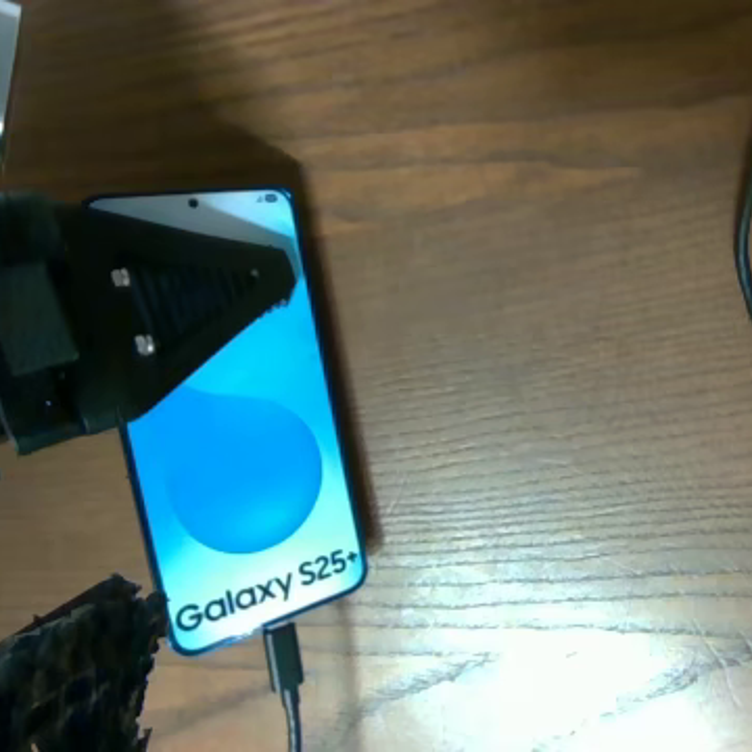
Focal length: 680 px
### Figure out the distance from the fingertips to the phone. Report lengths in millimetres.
Around 172 mm

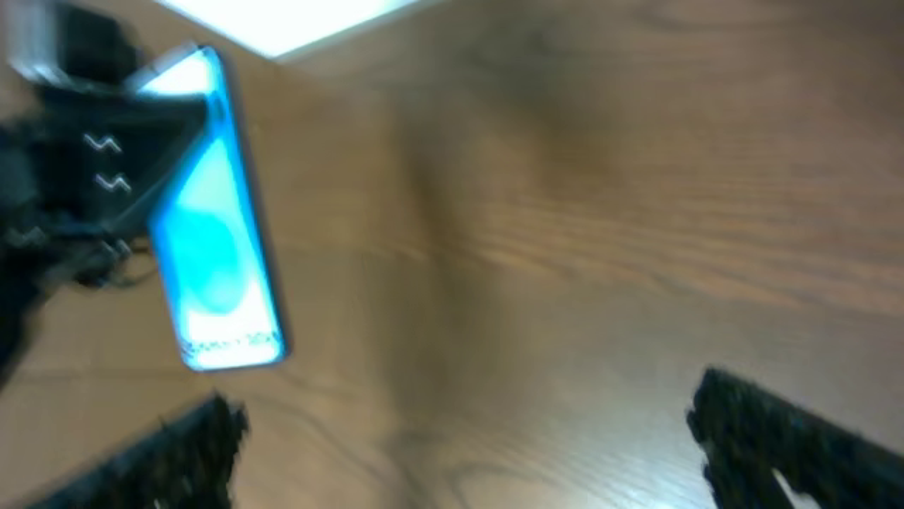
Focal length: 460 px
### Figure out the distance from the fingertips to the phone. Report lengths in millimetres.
Around 188 mm

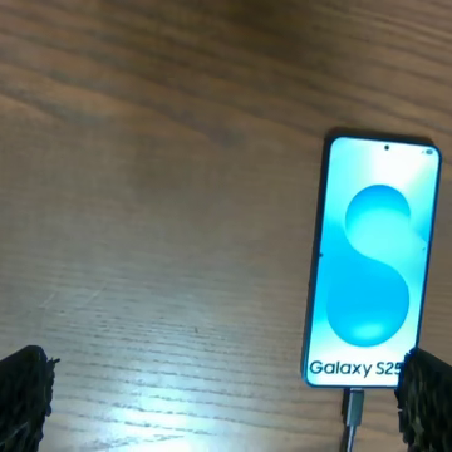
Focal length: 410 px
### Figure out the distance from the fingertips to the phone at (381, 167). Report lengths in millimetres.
Around 193 mm

